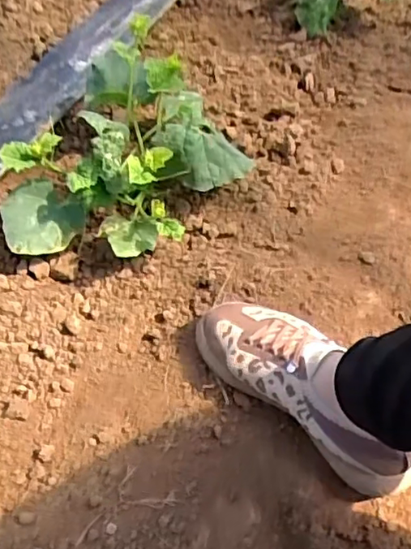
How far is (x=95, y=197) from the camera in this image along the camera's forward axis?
662 millimetres

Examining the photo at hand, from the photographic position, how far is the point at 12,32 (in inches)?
36.80

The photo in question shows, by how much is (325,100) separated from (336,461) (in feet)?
1.726

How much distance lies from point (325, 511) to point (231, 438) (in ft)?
0.358

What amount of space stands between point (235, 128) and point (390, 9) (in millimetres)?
326

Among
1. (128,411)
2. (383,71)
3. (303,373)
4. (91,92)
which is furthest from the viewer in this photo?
(383,71)

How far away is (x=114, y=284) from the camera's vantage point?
697 millimetres

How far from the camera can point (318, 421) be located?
522 mm

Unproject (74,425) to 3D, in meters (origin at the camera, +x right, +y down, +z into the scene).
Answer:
(-0.139, 0.159, 0.601)

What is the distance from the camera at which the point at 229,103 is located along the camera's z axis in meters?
0.858

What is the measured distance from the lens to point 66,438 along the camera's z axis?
59.1 cm

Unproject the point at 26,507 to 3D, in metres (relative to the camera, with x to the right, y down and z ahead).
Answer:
(-0.176, 0.229, 0.552)

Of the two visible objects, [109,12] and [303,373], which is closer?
[303,373]

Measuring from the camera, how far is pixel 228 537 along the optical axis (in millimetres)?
525

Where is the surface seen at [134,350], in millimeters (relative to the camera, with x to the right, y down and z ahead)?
(-80, 86, 650)

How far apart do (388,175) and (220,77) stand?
293 millimetres

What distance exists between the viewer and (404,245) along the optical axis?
70.3 cm

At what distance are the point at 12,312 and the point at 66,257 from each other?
0.096 m

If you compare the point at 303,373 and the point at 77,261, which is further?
the point at 77,261

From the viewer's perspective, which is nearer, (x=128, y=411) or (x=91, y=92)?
(x=128, y=411)

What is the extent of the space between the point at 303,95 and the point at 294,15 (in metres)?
0.158

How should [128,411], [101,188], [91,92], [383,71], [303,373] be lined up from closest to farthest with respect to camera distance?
[303,373] < [128,411] < [101,188] < [91,92] < [383,71]

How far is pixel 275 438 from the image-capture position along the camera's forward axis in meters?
0.563
